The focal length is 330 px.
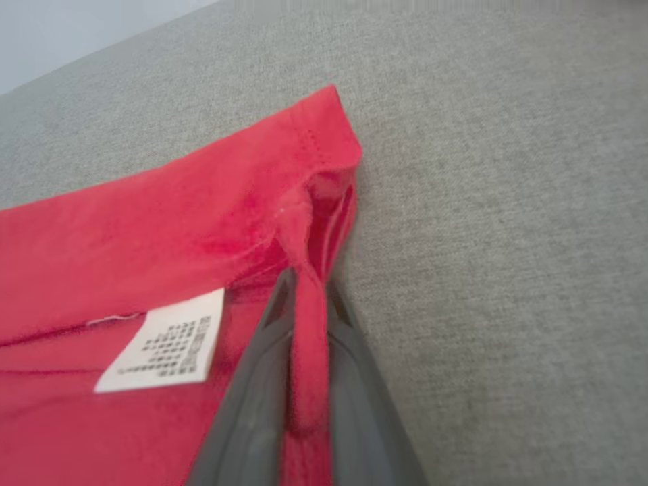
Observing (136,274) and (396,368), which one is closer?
(396,368)

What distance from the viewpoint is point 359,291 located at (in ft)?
0.330

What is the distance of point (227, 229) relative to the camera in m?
0.118

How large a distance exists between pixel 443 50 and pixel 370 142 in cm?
6.1

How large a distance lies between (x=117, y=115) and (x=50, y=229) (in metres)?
0.088

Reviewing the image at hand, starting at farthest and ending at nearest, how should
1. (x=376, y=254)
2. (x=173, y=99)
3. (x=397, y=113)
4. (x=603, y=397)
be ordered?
1. (x=173, y=99)
2. (x=397, y=113)
3. (x=376, y=254)
4. (x=603, y=397)

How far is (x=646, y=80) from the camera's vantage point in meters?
0.117

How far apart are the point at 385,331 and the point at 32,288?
0.448ft

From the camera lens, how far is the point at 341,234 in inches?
4.26

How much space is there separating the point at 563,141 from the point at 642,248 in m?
0.043

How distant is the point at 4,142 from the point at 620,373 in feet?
1.079

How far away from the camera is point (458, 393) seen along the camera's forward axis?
0.266 feet

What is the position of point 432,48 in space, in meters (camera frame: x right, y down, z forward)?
(0.049, -0.088, 0.156)

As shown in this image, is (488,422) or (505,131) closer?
(488,422)

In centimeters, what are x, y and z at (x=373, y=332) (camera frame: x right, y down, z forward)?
(1.4, 2.6, 9.4)

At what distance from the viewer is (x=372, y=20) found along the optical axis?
0.183 m

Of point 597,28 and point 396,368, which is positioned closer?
point 396,368

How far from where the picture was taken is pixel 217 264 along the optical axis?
11.2 cm

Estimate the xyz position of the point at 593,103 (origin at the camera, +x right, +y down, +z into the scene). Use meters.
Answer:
(0.094, -0.049, 0.117)

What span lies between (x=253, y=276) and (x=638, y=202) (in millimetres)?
118

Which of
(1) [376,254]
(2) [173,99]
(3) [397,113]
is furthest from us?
(2) [173,99]

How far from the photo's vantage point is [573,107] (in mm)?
118

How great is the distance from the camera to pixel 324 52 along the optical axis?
17.7cm
